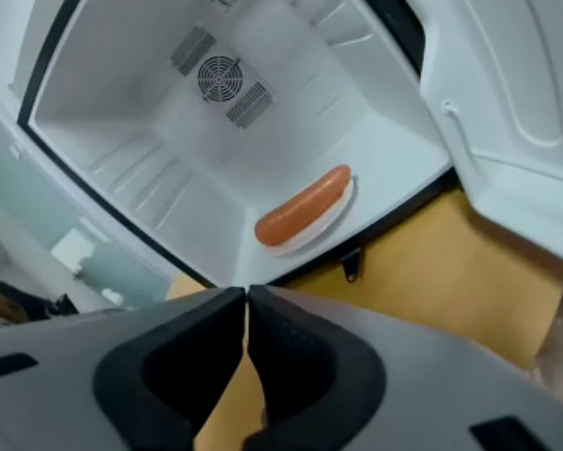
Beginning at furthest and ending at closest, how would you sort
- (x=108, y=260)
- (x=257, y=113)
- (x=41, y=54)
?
1. (x=108, y=260)
2. (x=257, y=113)
3. (x=41, y=54)

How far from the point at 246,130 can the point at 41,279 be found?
2671 millimetres

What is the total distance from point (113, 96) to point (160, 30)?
0.147 metres

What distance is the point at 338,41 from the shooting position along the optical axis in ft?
0.841

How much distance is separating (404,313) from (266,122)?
36.4cm

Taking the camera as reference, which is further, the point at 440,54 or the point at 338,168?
the point at 338,168

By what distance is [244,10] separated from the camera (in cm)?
27.8

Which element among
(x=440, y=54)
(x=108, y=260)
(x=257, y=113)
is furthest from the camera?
(x=108, y=260)

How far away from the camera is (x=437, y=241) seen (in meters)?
0.265

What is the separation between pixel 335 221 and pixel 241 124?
24.8 cm

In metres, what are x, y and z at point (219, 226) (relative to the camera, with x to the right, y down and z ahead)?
(-0.115, 0.004, 0.436)

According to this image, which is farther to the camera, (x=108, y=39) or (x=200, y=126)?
(x=200, y=126)

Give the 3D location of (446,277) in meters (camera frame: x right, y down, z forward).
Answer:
(0.175, 0.062, 0.236)

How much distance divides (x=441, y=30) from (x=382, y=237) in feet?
0.858

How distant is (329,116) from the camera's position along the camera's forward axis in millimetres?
402

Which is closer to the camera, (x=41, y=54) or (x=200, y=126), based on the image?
(x=41, y=54)

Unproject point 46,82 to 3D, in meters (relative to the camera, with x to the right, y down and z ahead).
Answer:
(-0.276, -0.153, 0.161)

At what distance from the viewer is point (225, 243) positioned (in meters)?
0.428

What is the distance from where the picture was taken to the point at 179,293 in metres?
0.667

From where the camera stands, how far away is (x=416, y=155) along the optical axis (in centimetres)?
28.3

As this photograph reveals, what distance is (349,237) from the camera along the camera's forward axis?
0.310 m

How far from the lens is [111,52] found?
8.58 inches

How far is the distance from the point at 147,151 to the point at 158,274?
1.135 m
